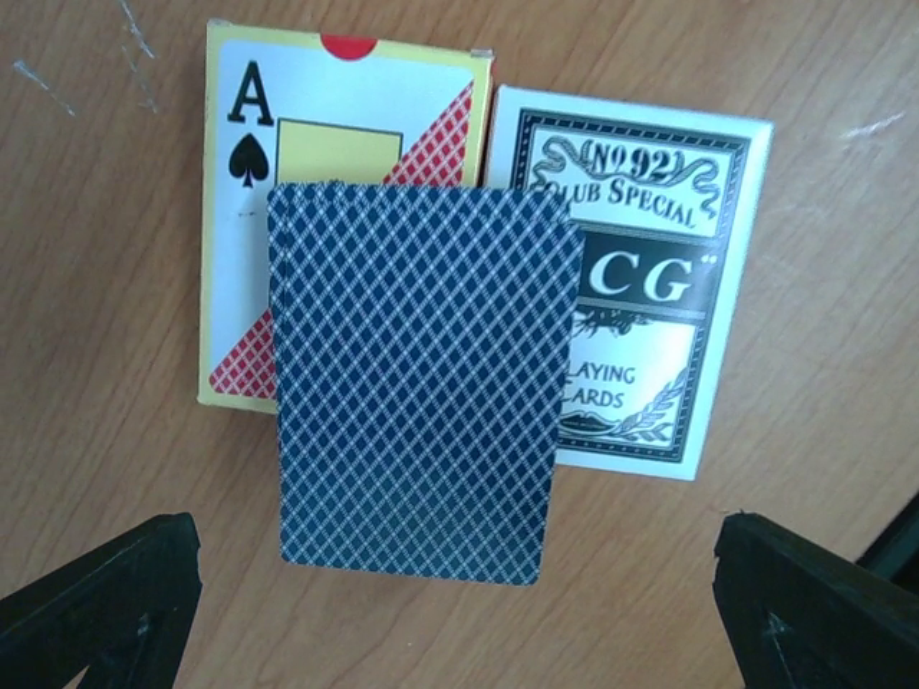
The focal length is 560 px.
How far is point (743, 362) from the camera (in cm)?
15.8
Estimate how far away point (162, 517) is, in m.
0.089
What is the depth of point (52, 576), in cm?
6.9
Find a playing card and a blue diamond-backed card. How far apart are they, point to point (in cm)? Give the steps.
Playing card: at (662, 183), depth: about 13.0 cm
Blue diamond-backed card: at (422, 300), depth: about 11.9 cm
Difference in the image plane: about 6.2 cm
Depth difference = 13.0 - 11.9 = 1.1 cm
Total distance = sqrt(difference in the image plane^2 + depth difference^2) = sqrt(6.2^2 + 1.1^2) = 6.3 cm
